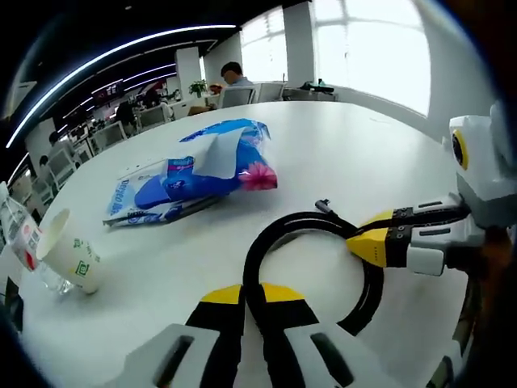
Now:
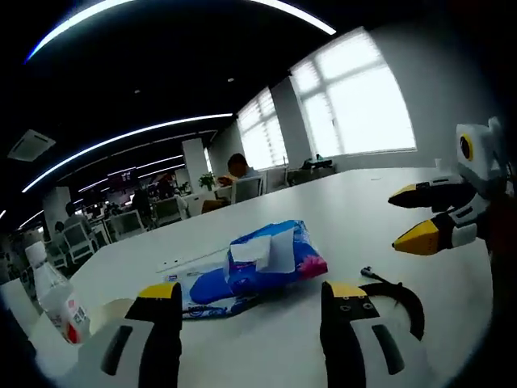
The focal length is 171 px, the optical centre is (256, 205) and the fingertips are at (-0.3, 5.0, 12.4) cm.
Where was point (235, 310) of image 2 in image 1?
[169, 217]
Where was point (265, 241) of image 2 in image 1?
[209, 139]
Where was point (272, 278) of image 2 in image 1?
[209, 183]
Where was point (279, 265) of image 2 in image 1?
[217, 168]
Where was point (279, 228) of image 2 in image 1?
[229, 126]
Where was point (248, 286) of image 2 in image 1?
[183, 190]
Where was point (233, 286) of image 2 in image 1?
[168, 189]
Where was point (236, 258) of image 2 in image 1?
[176, 157]
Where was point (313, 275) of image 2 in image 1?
[258, 187]
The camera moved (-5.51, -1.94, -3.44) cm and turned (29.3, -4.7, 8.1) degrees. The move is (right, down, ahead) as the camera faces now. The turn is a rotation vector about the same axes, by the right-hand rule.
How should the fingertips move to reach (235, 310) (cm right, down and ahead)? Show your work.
Match in image 1: (169, 217)
Lens distortion: too large to triangulate
Estimated depth ≈ 20.5 cm
Right of the camera ≈ -2.9 cm
Down from the camera ≈ 14.6 cm
Offset = (right, down, depth) − fingertips = (-2.9, 14.6, 20.5) − (-0.3, 5.0, 12.4) = (-2.6, 9.6, 8.1) cm
Between the fingers? no
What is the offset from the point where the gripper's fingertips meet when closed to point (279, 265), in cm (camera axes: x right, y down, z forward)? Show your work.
Match in image 1: (217, 168)
Lens distortion: small
Corrected for the turn = (217, 168) rotated by (-29.3, 4.7, -8.1) degrees = (232, 262)
Disparity in x = 232 − 279 = -47 px
Pixels from centre = 232 − 256 = -24 px
Depth = (focal length × move right − pixels from centre × move ahead) ÷ disparity = (171 × (-5.51) − (-24) × (-3.44)) ÷ (-47) = (-942.21 − 82.56) ÷ (-47) = -1024.77 ÷ (-47) = 21.8 cm
Right of the camera ≈ 3.0 cm
Down from the camera ≈ 8.0 cm
Offset = (right, down, depth) − fingertips = (3.0, 8.0, 21.8) − (-0.3, 5.0, 12.4) = (3.3, 3.0, 9.4) cm
Between the fingers? no
